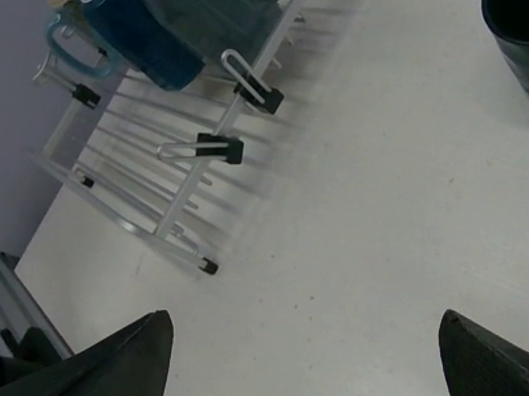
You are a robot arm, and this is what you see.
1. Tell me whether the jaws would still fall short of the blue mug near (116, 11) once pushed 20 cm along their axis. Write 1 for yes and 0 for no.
1
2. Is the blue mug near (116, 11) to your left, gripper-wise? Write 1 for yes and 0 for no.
1
